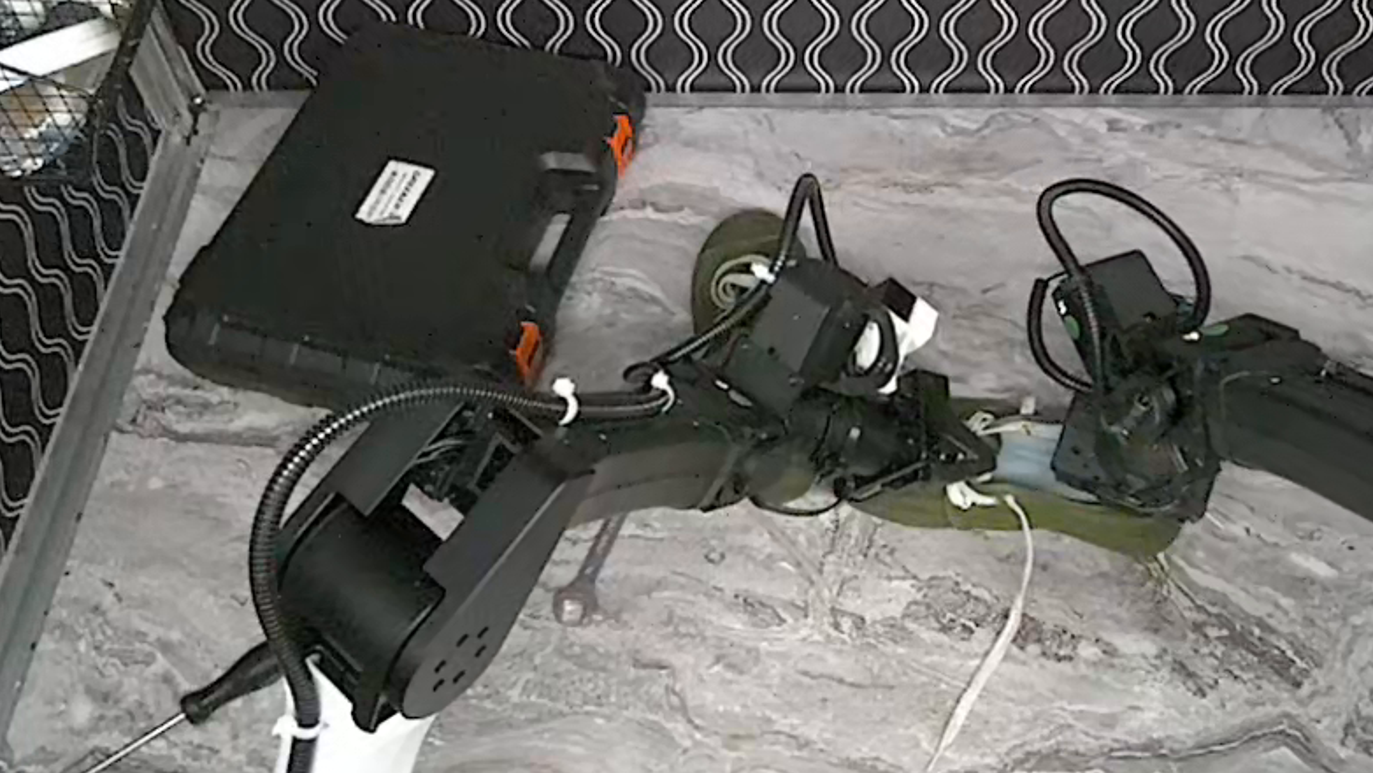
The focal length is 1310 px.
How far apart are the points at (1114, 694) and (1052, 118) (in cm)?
54.2
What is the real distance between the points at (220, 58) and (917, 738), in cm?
87.8
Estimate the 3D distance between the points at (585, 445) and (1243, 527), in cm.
59.0
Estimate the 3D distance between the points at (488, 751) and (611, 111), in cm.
52.1
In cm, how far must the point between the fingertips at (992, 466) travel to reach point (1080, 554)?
10.6
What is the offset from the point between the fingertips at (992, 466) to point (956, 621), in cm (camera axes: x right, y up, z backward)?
-2.5, -10.9, -0.4
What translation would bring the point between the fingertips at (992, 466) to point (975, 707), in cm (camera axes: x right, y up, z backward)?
-1.9, -15.5, 3.6
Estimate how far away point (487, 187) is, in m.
1.082
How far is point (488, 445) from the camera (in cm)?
58.6
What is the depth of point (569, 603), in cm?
91.9
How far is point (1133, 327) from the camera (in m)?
0.778
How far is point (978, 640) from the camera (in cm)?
90.6
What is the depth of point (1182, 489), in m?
0.863
